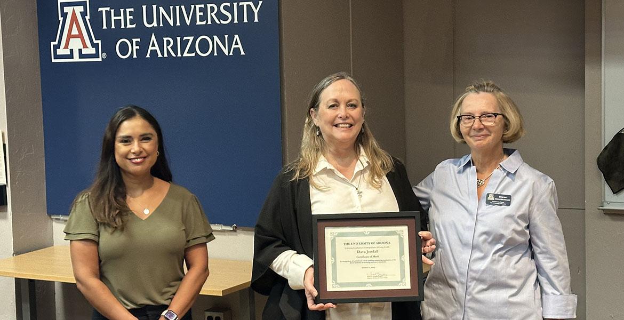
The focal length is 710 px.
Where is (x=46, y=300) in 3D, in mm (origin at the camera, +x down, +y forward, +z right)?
(871, 4414, -1651)

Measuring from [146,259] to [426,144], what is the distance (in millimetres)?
3147

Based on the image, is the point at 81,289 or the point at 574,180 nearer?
the point at 81,289

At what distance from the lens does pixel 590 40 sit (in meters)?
4.55

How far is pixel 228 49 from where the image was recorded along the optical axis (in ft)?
12.5

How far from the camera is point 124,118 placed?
2637mm

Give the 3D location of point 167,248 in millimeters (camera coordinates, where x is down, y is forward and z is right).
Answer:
(327, 2627, -536)

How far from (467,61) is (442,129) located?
534 mm

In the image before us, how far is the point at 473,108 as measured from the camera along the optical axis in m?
2.62

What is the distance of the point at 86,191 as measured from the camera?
8.86 ft

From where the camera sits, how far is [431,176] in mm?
2873

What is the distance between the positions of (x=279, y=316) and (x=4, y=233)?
95.4 inches

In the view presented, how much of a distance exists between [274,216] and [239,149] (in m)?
1.32

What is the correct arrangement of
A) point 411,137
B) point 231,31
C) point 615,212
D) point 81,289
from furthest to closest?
1. point 411,137
2. point 615,212
3. point 231,31
4. point 81,289

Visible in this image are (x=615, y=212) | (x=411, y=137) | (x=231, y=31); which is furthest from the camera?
(x=411, y=137)

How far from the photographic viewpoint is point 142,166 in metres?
2.62

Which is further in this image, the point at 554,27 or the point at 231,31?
the point at 554,27

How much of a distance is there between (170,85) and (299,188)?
5.49 ft

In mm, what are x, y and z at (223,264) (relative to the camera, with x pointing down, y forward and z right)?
(570, 3875, -485)

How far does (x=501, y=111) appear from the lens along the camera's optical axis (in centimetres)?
262

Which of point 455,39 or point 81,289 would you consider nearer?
point 81,289

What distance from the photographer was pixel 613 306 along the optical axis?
15.1 feet

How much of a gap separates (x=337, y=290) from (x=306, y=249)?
21 cm
